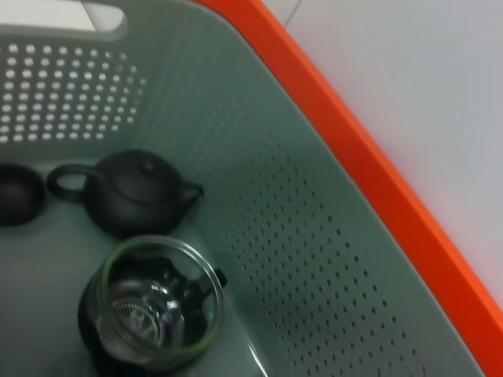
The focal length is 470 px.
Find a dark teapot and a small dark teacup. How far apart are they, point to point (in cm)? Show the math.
Dark teapot: pixel (130, 192), depth: about 35.8 cm
Small dark teacup: pixel (17, 194), depth: about 34.9 cm
Difference across the image: about 7.8 cm
Depth difference = 35.8 - 34.9 = 0.9 cm
Straight-line distance = sqrt(difference across the image^2 + depth difference^2) = sqrt(7.8^2 + 0.9^2) = 7.9 cm
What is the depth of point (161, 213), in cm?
36.9
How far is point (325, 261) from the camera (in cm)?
31.2
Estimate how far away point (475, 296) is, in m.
0.242
